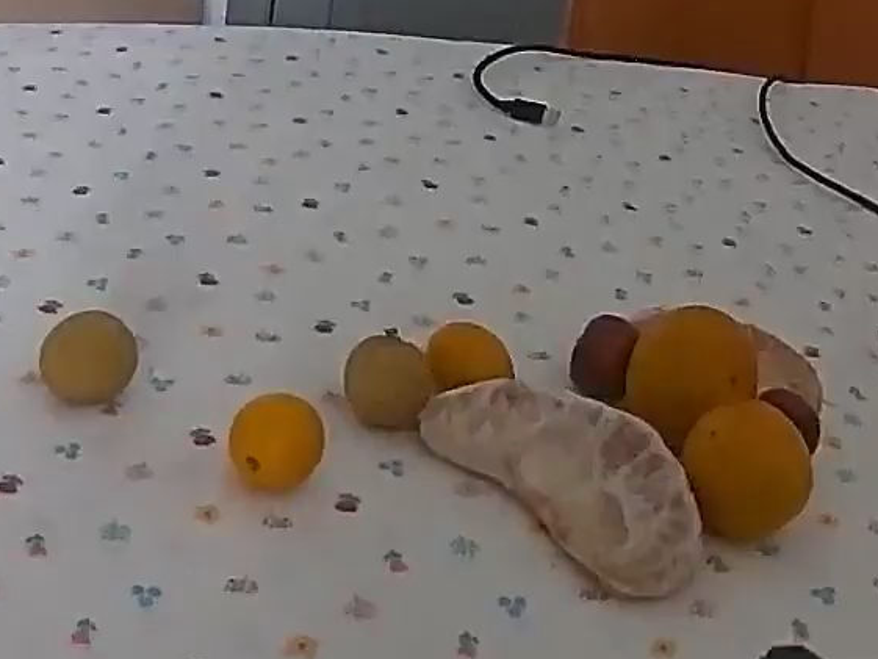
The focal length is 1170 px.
In a horizontally flipped print of this photo, which half, left or right, should you tell a friend to check for the small orange fruit @ [274, 440]?
Right

In a 1x2 grid whose cells are indexed by decreasing x, which cell contains the yellowish fruit @ [753, 475], column 0 or column 1?
Column 0

If the wrist camera rolled 180 degrees about its lens axis, on which side of the yellowish fruit @ [753, 475] would the small orange fruit @ [274, 440] appear, left or right?
Right

Cutting the print down the middle and keeping only the left piece, would you still have most of the brownish fruit @ [597, 370]?
No

